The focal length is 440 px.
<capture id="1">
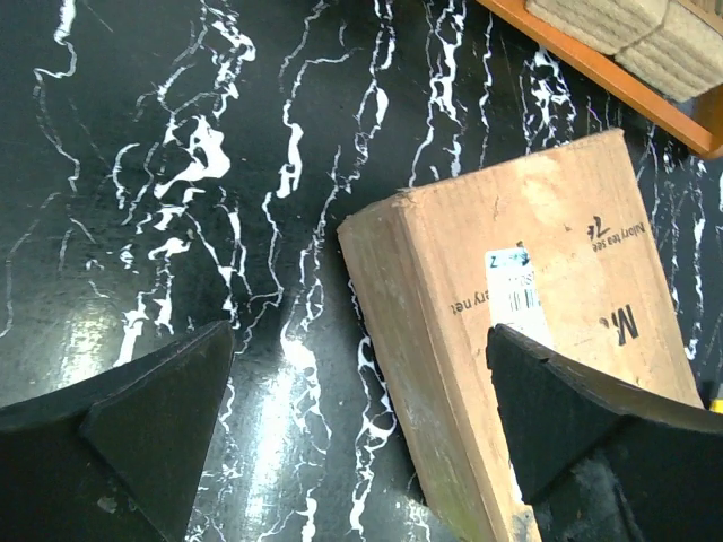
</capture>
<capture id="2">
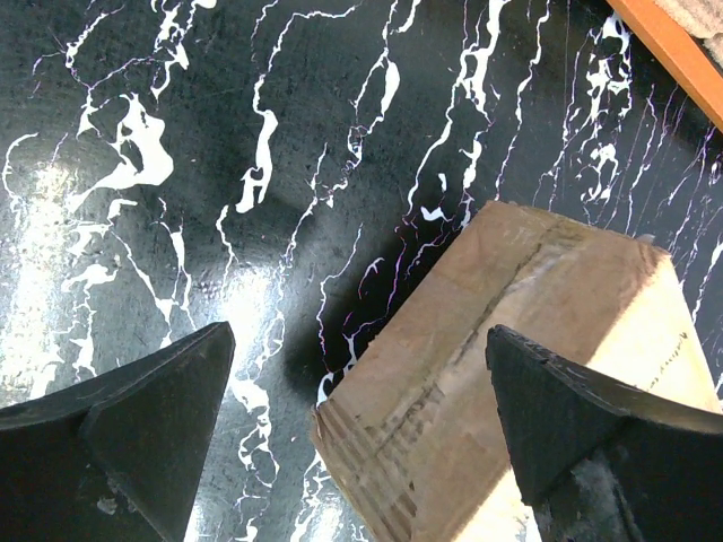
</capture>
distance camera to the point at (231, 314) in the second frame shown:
23.6 cm
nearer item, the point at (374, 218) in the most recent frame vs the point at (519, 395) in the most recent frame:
The point at (519, 395) in the most recent frame
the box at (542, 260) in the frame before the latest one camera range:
23.6 cm
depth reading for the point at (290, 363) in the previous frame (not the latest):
28.6 cm
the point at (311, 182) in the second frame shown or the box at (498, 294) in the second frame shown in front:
The box at (498, 294) in the second frame shown
